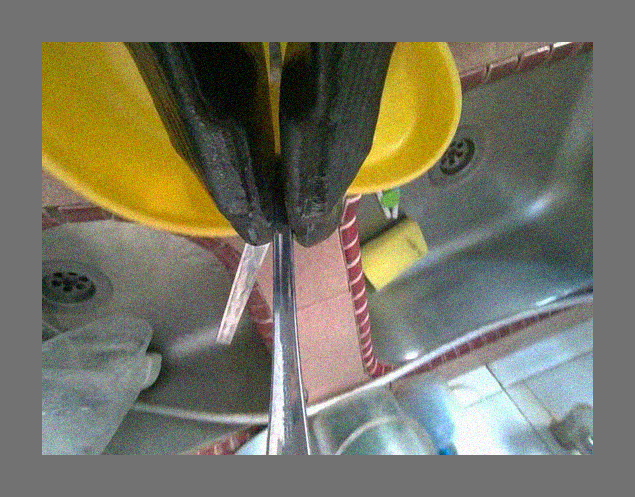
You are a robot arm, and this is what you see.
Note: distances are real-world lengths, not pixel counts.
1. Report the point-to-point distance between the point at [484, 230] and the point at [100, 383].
20.5in
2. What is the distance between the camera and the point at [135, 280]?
15.3in
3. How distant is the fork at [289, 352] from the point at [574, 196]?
21.5in
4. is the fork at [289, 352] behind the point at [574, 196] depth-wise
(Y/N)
N
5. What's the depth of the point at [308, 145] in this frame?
2.4in
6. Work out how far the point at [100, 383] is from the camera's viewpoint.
13.6in
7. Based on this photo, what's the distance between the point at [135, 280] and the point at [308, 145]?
15.4in
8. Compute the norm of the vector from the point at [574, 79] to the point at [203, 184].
19.7in
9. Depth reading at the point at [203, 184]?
2.7in
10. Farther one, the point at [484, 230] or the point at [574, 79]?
The point at [484, 230]
